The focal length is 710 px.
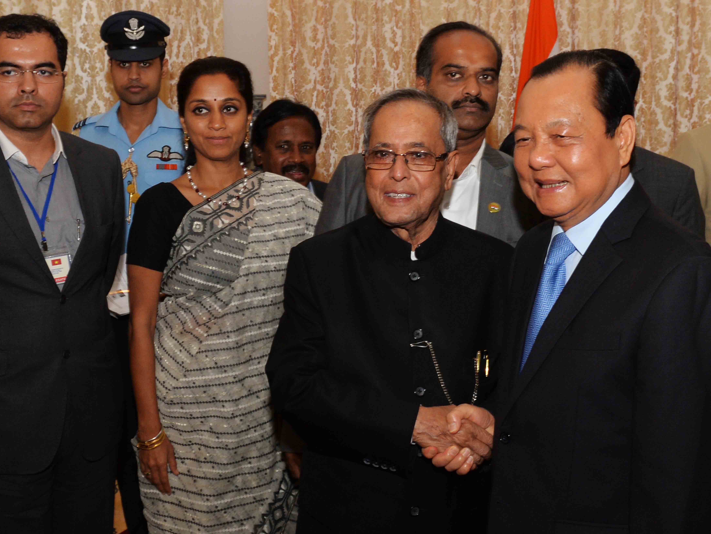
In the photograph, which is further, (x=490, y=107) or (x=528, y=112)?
(x=490, y=107)

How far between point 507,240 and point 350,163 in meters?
0.56

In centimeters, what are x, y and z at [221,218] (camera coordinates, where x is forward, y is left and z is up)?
(225, 43, 15)

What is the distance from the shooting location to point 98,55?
14.7 feet

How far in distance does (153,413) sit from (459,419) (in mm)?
1148

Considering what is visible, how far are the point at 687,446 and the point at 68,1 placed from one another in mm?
4422

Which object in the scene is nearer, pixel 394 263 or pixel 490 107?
pixel 394 263

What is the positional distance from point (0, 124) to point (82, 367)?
812 millimetres

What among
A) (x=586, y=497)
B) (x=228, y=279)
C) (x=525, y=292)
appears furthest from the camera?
(x=228, y=279)

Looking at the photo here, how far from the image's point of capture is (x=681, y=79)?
4697mm

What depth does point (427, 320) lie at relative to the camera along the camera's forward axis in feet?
5.43

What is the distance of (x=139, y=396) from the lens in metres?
2.27

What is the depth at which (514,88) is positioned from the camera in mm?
4852

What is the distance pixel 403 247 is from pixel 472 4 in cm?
364

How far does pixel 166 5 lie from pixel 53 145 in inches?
107

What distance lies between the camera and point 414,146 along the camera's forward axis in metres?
1.71

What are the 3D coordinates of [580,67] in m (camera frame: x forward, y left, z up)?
(1.38, -0.44, 0.39)

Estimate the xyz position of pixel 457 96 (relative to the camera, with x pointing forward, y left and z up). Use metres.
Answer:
(2.39, -0.35, 0.58)

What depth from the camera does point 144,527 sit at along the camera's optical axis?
2879mm

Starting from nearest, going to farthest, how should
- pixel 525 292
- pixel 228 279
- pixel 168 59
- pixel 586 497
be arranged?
1. pixel 586 497
2. pixel 525 292
3. pixel 228 279
4. pixel 168 59

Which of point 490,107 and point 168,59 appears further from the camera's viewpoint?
point 168,59

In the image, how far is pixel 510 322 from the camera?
5.05ft

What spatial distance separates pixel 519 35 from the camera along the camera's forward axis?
483 centimetres
